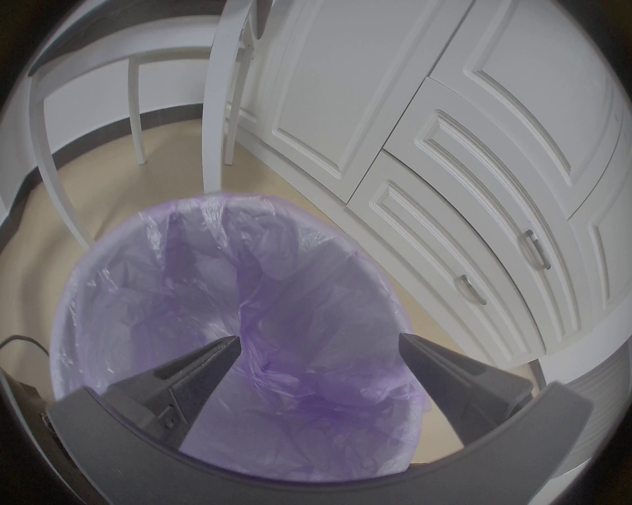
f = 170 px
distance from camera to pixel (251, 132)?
I'd say 54.0 cm.
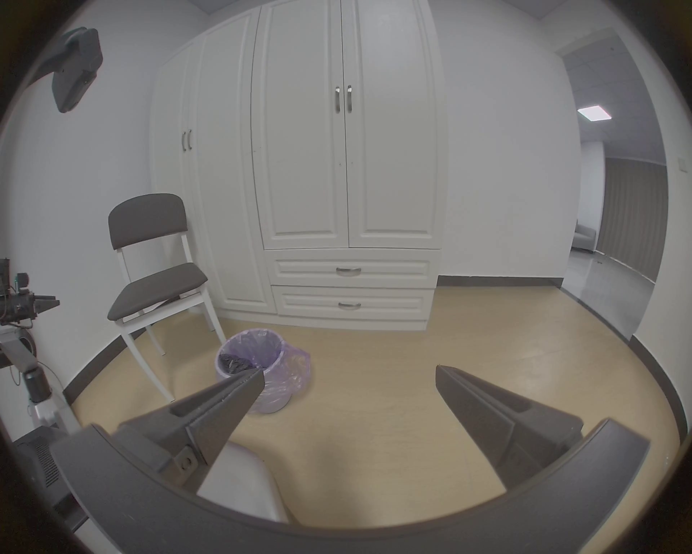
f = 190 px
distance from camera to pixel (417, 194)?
I'd say 66.5 cm.
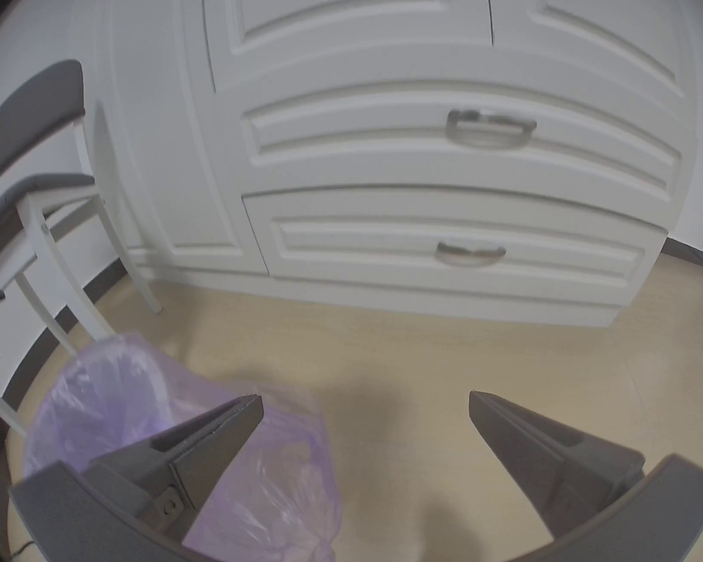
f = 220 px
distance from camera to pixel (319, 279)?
I'd say 46.3 cm.
